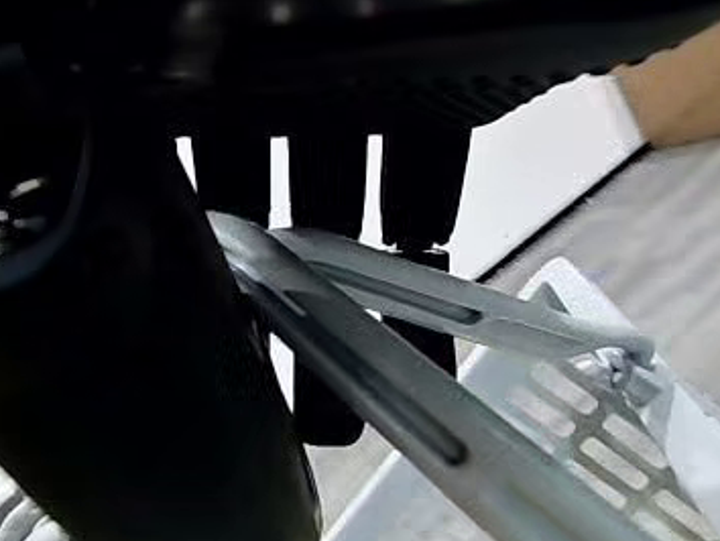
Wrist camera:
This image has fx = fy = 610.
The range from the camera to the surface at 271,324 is 7.7 centimetres.
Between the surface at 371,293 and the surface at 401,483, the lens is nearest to the surface at 371,293.
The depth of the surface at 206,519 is 6.4 centimetres.
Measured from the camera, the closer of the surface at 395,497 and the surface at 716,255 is the surface at 395,497.
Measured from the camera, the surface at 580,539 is 7.5 centimetres away.
